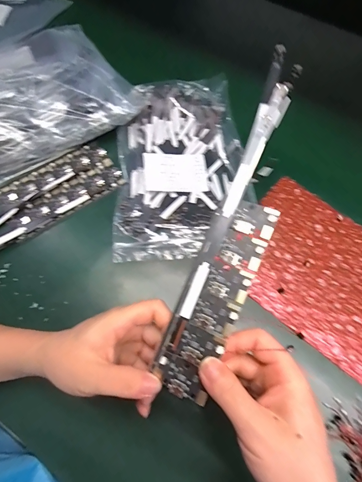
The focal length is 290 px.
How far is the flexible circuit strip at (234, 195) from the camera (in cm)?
18.9
